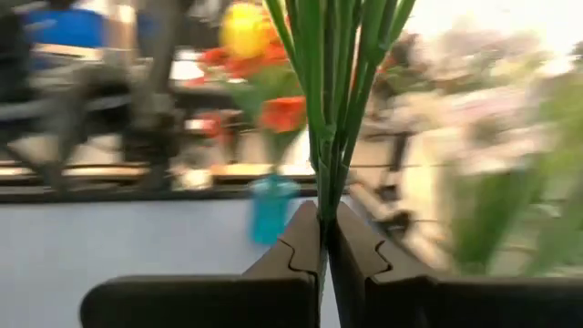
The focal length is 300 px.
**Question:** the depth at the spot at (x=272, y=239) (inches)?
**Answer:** 16.7 inches

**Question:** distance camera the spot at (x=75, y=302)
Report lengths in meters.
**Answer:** 0.298 meters

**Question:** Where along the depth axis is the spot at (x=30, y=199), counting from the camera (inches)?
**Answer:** 17.7 inches

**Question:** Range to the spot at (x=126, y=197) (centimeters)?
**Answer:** 48.4 centimeters

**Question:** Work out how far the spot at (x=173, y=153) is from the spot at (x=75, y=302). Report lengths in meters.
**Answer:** 0.261 meters

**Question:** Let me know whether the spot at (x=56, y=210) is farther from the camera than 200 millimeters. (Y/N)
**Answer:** Y

